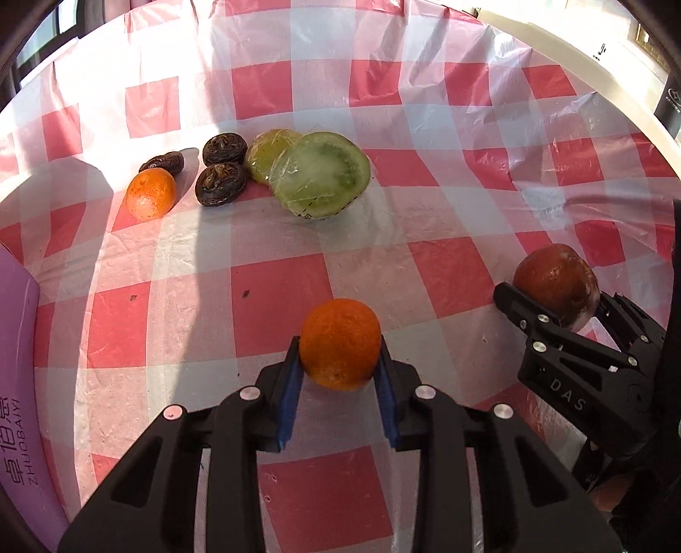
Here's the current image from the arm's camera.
Q: What depth does the camera see the plastic-wrapped green half fruit at? Reply in plain English.
A: Approximately 149 millimetres.
Q: How far does the tabletop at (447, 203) lie from the point of view of this shot? Reply in plain English.
A: Looks like 196 millimetres.
Q: Would you mind estimating how wide the mandarin is? Reply in plain English.
A: Something like 32 millimetres.
Q: The mandarin at (339, 343) and the plastic-wrapped green half fruit at (321, 175): distance? Reply in plain English.
A: Roughly 103 millimetres.
